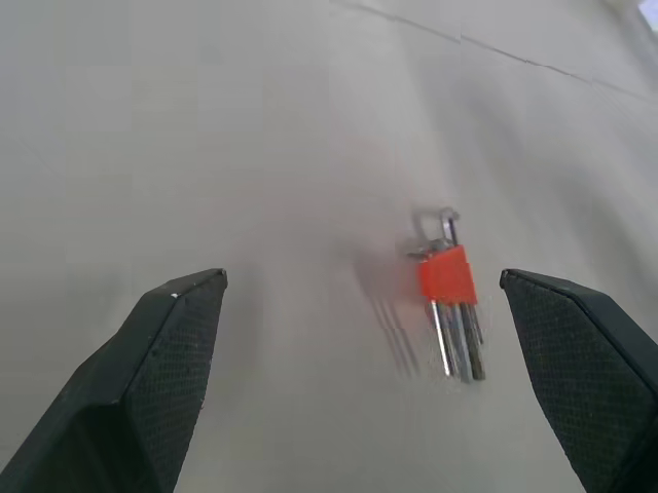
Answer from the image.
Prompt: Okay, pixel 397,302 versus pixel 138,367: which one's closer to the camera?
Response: pixel 138,367

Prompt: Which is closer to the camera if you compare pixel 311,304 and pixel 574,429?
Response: pixel 574,429

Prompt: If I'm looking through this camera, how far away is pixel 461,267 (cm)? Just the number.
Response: 18.6

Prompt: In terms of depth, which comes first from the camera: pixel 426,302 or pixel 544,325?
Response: pixel 544,325

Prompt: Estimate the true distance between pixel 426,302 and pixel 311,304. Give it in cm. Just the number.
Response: 6.0

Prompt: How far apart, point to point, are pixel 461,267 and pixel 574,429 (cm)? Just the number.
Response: 11.7

